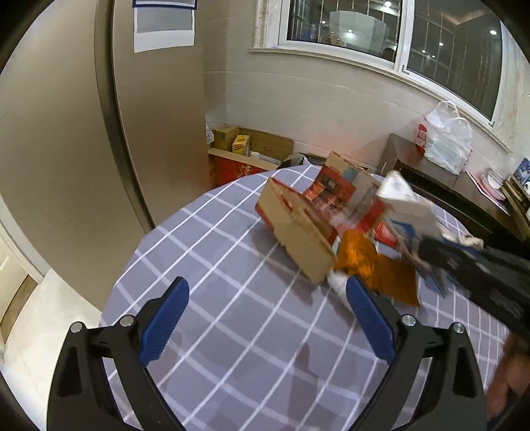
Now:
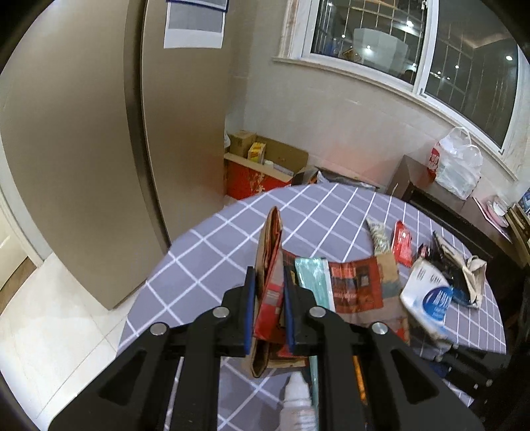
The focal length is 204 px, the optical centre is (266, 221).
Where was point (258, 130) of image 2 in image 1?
[241, 122]
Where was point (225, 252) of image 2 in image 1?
[188, 245]
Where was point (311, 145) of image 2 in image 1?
[296, 132]
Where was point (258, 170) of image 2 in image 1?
[244, 162]
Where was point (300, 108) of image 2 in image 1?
[281, 97]
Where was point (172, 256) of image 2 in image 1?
[139, 254]
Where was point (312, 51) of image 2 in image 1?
[288, 39]
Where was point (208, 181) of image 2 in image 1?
[195, 179]
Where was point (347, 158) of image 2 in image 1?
[333, 142]
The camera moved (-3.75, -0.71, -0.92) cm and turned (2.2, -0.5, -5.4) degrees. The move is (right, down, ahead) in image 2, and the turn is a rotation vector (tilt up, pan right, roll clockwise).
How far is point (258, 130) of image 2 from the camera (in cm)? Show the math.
In image 1: (241, 122)
Lens distortion: too large to triangulate
Estimated depth ~ 125.9 cm
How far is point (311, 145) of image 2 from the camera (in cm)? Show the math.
In image 1: (296, 132)
Lens distortion: too large to triangulate
Estimated depth ~ 113.6 cm
